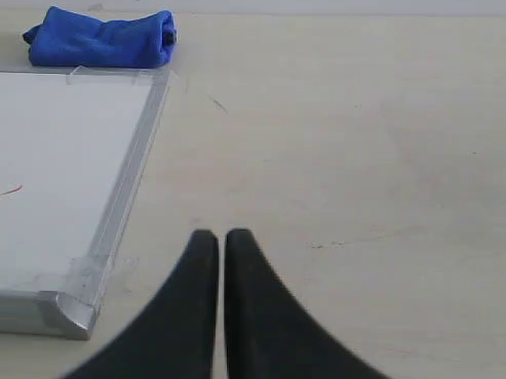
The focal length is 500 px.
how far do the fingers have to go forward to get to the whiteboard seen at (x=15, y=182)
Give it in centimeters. In the gripper's forward direction, the gap from the tips to the whiteboard measures 25.9 centimetres.
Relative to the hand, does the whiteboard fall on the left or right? To center on the whiteboard, the arm must translate left.
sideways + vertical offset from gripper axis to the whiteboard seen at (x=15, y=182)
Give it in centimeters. Aligning the claw with the whiteboard seen at (x=15, y=182) in the end effector's frame takes 16.3 centimetres left and 10.6 centimetres down.
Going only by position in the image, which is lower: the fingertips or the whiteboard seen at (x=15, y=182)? The fingertips are lower in the image.
